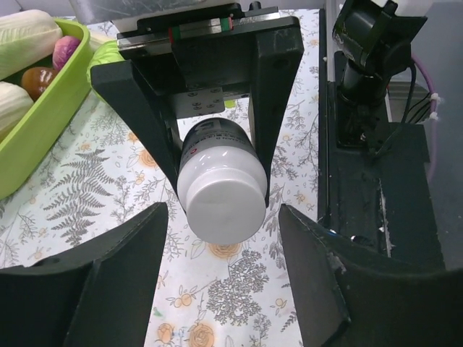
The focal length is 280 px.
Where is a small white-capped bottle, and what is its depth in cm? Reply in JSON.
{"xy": [222, 178], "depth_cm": 13.0}
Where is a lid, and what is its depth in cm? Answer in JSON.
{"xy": [226, 199], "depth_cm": 13.4}
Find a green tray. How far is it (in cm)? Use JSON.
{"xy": [31, 139], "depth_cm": 39.9}
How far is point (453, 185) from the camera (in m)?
0.343
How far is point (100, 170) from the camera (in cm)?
42.0
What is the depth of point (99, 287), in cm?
7.3
